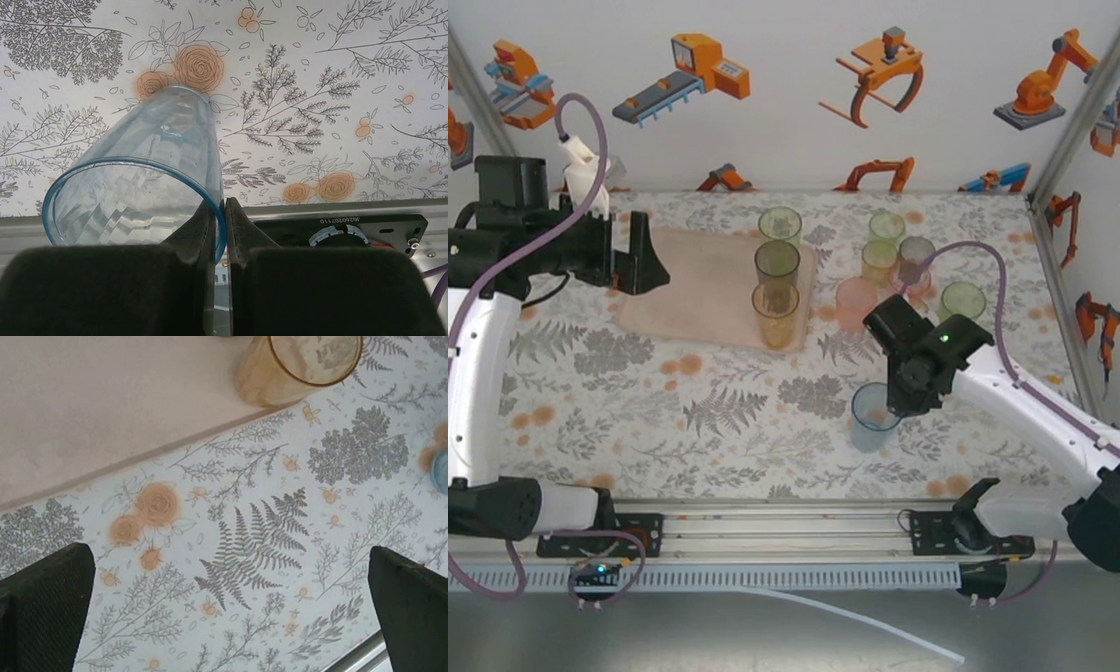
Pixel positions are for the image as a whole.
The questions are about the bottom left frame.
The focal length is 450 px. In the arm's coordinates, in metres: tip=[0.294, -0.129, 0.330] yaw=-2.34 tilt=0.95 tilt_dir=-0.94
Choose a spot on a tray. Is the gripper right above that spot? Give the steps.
Tray: pixel (59, 371)
Going straight down, the gripper lands at: (158, 535)
Offset right in the image ≈ -0.100 m
Offset up in the image ≈ 0.161 m
Image right, in the arm's axes = (cos(yaw), sin(yaw)) = (cos(-2.34), sin(-2.34)) = (-0.696, -0.718)
Image up, in the arm's axes = (-sin(yaw), cos(yaw)) = (0.718, -0.696)
Move = offset right × image right + offset up × image up = -0.100 × (-0.696, -0.718) + 0.161 × (0.718, -0.696) = (0.185, -0.040) m
Goal = tip + move = (0.294, -0.129) + (0.185, -0.040) = (0.479, -0.169) m
Length of the move = √(0.185² + (-0.040)²) = 0.189 m
Lined up (within 0.02 m)? 0.189 ≥ 0.02, so no
